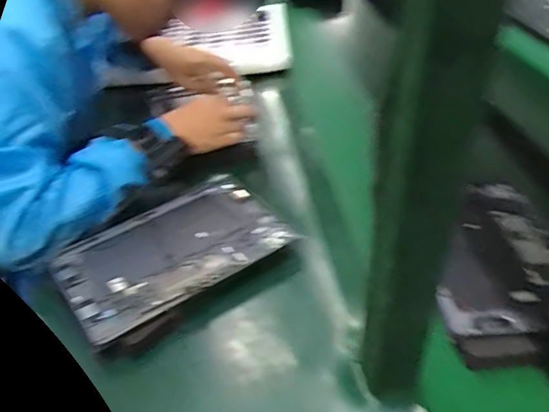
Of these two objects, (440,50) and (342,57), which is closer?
(440,50)

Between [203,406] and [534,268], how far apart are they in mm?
383

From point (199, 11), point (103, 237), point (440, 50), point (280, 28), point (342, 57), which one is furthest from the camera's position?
point (342, 57)

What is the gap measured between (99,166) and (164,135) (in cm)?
9.4

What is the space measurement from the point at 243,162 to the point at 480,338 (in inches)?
16.15

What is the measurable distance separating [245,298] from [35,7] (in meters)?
0.427

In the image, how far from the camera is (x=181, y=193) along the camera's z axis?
2.173 feet

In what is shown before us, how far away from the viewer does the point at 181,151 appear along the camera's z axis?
0.660 m

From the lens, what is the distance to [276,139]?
815 millimetres

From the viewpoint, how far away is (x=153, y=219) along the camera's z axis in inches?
25.15

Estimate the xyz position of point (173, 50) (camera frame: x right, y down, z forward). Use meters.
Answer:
(-0.167, -0.256, 0.835)

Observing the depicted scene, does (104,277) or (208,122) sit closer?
(104,277)

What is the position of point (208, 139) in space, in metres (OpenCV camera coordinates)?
(-0.093, -0.095, 0.718)

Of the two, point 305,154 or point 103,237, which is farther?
point 305,154

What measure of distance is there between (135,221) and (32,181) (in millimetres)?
126

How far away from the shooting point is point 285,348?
514 mm

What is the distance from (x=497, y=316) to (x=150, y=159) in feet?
1.445

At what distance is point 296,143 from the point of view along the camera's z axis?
0.845m

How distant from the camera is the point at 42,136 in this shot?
59.4 centimetres

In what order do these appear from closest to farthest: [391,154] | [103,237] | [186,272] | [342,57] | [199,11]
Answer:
[391,154]
[186,272]
[103,237]
[199,11]
[342,57]

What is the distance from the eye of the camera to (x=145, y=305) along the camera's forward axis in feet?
1.699

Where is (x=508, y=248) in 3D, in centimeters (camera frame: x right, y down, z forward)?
(26.9, 4.9, 58.0)

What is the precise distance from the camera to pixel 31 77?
0.570 metres
